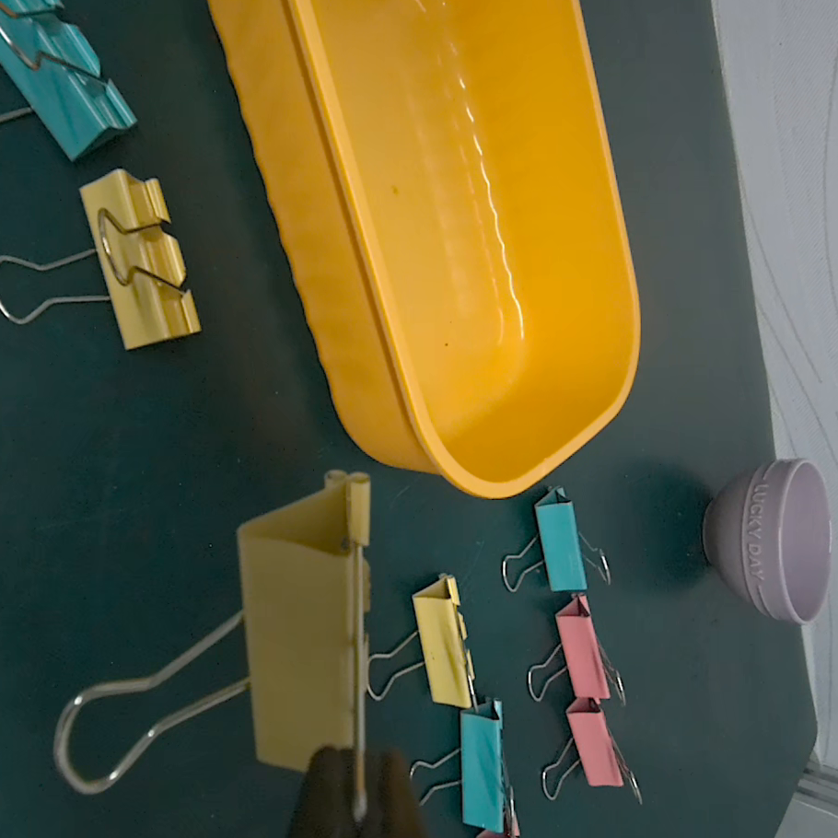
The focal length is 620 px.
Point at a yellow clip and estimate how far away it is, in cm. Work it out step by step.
Pixel: (126, 204)
Endpoints: (101, 267), (178, 244)
Span in pixels = √((178 - 101)² + (267 - 244)²) = 80 px
Real span ≈ 2.7 cm
Depth = focal length · real span / span in pixels = 620 · 2.7 / 80 = 20.9 cm
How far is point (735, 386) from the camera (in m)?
0.57
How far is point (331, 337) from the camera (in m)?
0.25
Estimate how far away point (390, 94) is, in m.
0.30
